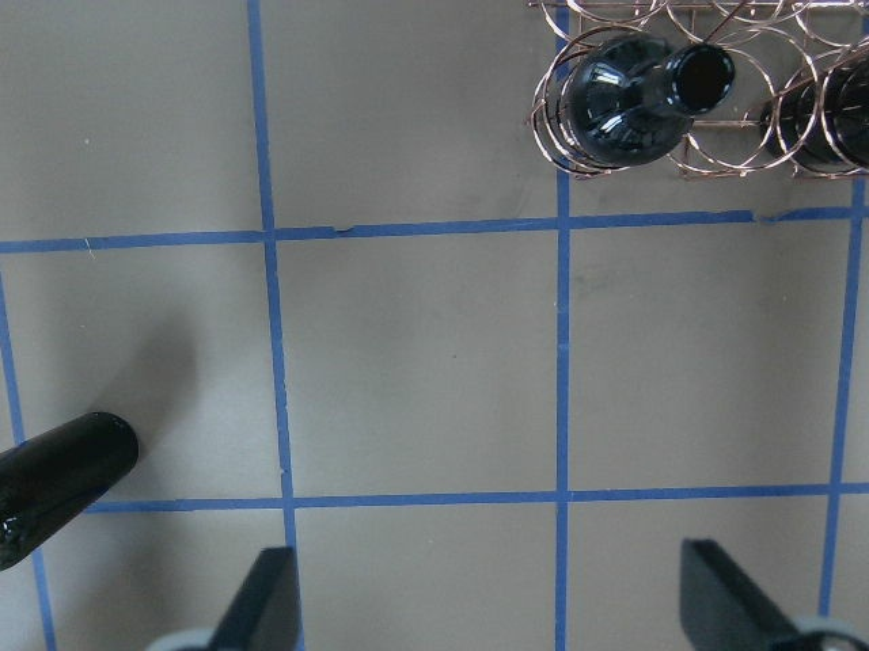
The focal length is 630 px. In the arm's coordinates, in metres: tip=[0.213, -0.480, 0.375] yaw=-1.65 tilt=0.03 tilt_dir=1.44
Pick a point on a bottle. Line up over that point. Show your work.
Bottle: at (56, 474)
Spot straight below the gripper: (467, 344)
Error right in the picture ≈ -0.301 m
Error up in the picture ≈ -0.075 m
Picture right, in the arm's axes = (cos(yaw), sin(yaw)) = (cos(-1.65), sin(-1.65)) = (-0.079, -0.997)
Picture up, in the arm's axes = (-sin(yaw), cos(yaw)) = (0.997, -0.079)
Move = error right × picture right + error up × picture up = -0.301 × (-0.079, -0.997) + (-0.075) × (0.997, -0.079) = (-0.051, 0.306) m
New position = tip + move = (0.213, -0.480) + (-0.051, 0.306) = (0.162, -0.174) m
Length of the move = √((-0.051)² + 0.306²) = 0.310 m
Lined up before the move (within 0.02 m)? 0.310 ≥ 0.02, so no
